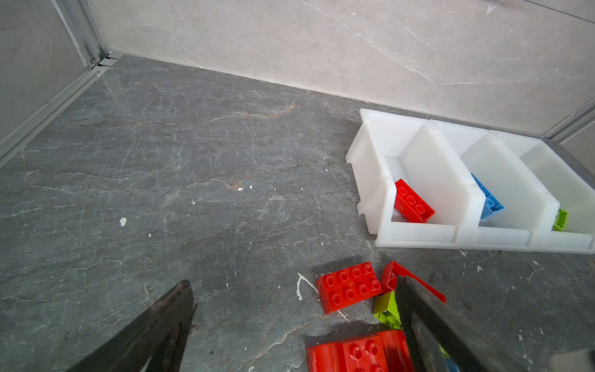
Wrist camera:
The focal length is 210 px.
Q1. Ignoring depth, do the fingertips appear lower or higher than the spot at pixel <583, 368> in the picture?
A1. higher

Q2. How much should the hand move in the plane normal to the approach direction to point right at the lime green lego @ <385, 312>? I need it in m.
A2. right: 0.092m, then down: 0.125m

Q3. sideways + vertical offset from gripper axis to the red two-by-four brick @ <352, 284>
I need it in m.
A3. right: 0.059m, then down: 0.106m

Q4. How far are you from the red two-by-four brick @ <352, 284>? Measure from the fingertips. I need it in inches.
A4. 5.9in

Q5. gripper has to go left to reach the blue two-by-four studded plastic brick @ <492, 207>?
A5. nope

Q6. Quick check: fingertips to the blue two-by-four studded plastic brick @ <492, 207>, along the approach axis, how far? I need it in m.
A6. 0.188m

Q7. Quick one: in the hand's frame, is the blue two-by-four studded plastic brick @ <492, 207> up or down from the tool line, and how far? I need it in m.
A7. down: 0.086m

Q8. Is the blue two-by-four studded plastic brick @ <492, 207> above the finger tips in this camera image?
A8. yep

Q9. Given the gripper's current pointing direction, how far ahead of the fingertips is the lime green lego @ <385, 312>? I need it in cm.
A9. 7.1cm

